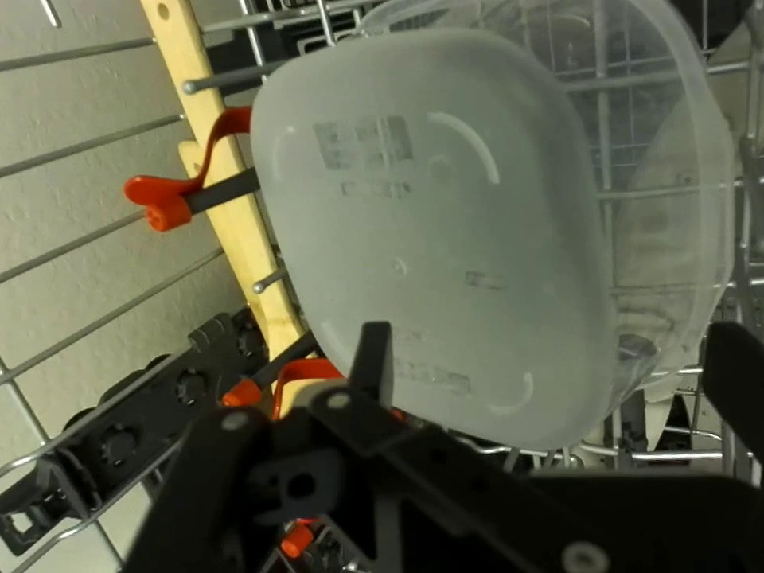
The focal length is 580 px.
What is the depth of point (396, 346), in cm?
21.6
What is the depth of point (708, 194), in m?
0.20
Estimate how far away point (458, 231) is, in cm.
17.5
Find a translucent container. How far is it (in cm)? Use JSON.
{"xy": [497, 180], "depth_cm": 15.9}
